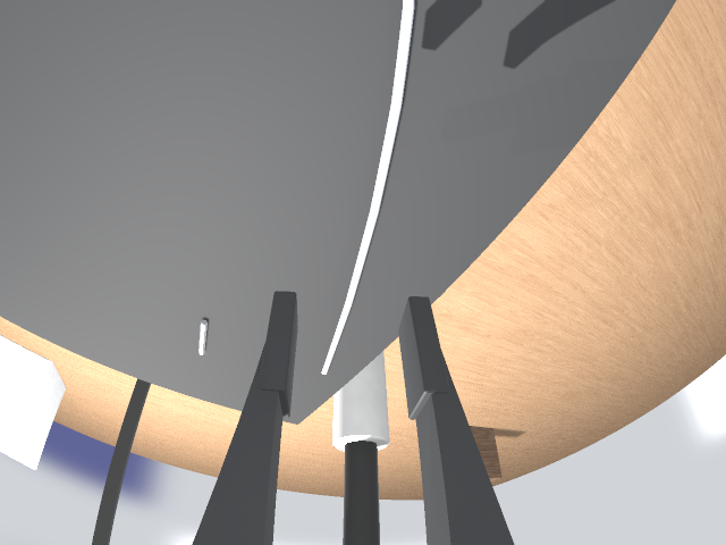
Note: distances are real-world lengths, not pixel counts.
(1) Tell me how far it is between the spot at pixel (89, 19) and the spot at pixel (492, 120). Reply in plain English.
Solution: Measured point to point, the spot at pixel (89, 19) and the spot at pixel (492, 120) are 247 mm apart.
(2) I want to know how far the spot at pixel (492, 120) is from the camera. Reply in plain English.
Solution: Looking through the camera, the spot at pixel (492, 120) is about 181 mm away.
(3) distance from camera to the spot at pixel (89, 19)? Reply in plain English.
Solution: Seen from the camera, the spot at pixel (89, 19) lies at a depth of 113 mm.
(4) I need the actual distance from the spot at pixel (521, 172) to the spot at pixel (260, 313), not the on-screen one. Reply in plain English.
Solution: The distance from the spot at pixel (521, 172) to the spot at pixel (260, 313) is 237 mm.
